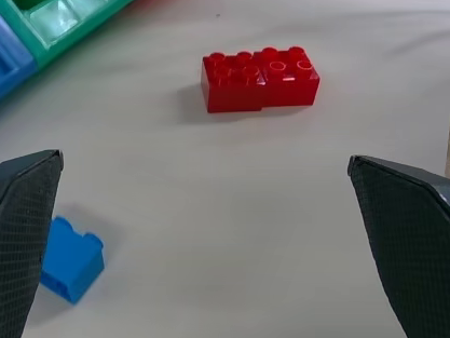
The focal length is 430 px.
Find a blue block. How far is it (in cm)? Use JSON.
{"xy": [72, 262], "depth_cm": 15.9}
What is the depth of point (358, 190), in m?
0.10
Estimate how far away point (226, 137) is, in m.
0.23
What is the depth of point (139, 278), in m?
0.17
